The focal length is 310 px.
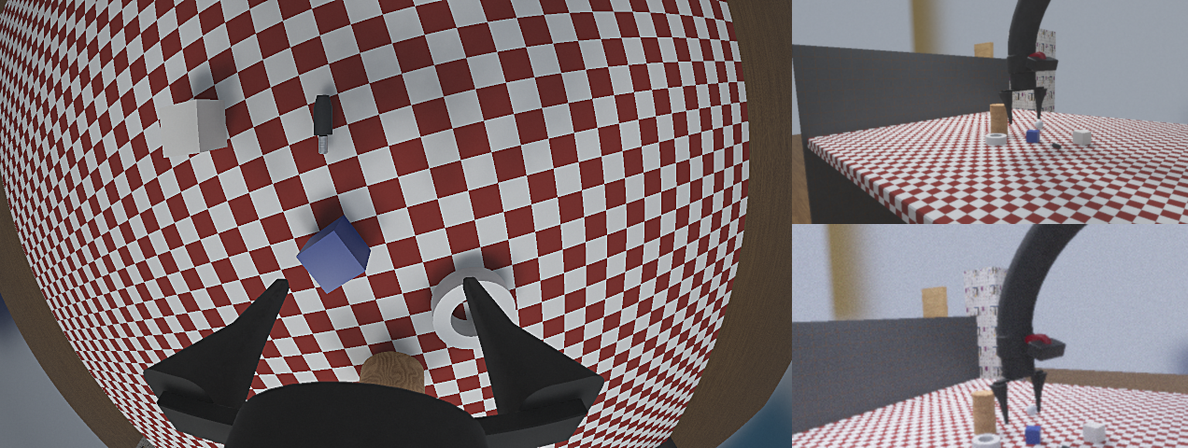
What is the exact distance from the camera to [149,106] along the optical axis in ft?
0.55

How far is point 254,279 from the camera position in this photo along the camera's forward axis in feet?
0.68

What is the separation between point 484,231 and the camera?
190 millimetres

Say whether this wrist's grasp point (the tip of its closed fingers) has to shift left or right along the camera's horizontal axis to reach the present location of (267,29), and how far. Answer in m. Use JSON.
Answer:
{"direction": "left", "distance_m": 0.068}

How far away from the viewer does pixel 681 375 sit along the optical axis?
244 millimetres

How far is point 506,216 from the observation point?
0.611ft

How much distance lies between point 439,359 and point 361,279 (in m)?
0.09

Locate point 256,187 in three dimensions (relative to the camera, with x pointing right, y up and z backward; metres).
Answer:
(-0.089, 0.024, -0.186)

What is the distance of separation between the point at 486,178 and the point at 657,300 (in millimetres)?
206

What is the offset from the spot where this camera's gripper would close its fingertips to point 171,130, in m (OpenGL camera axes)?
(-0.121, 0.083, -0.002)

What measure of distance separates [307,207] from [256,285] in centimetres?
7.5

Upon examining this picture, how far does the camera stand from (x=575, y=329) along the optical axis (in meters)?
0.21

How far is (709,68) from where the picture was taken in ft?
0.45

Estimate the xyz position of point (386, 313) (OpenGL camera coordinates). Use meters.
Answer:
(-0.007, -0.063, -0.213)

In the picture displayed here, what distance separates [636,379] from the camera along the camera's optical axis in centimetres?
23.9

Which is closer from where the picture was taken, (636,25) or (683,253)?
(636,25)

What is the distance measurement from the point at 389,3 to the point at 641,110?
178mm

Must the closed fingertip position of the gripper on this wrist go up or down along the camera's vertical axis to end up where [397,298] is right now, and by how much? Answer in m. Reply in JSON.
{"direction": "down", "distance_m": 0.023}

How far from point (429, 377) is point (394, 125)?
0.631ft

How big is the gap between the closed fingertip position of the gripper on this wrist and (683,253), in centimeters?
26.7

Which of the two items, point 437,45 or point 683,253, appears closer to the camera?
point 437,45

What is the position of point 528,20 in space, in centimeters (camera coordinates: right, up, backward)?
(7.8, 12.1, -14.6)

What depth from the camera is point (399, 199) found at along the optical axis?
0.608 feet

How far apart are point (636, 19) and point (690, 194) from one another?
0.14 m
